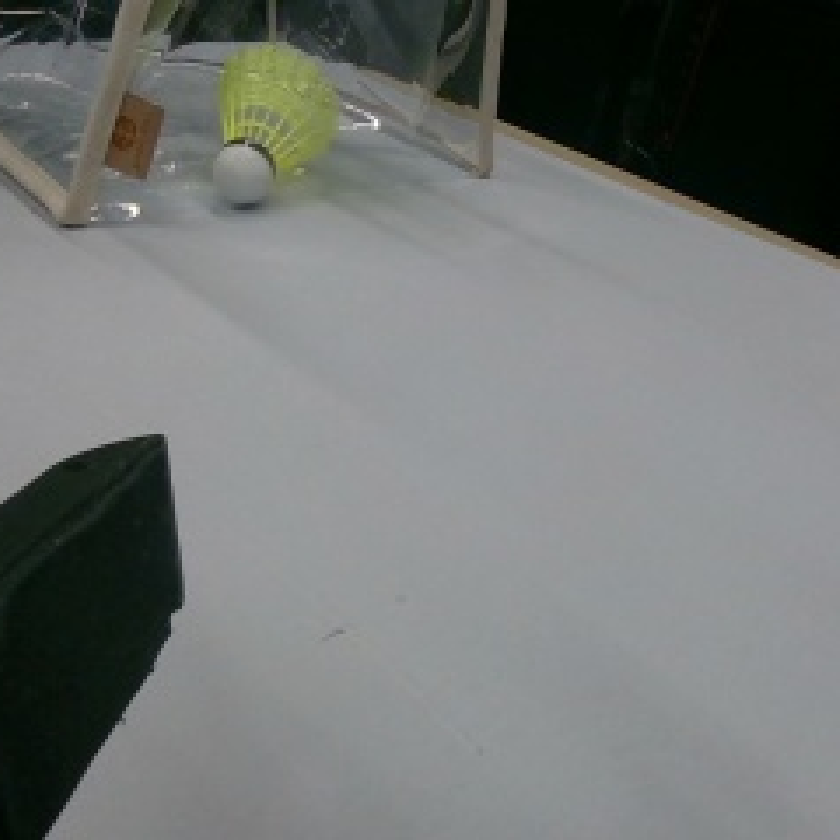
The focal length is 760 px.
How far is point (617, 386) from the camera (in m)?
0.287
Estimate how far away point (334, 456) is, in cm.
22.5
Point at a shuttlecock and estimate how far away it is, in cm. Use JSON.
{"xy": [278, 96], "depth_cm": 37.5}
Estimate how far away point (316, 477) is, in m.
0.216
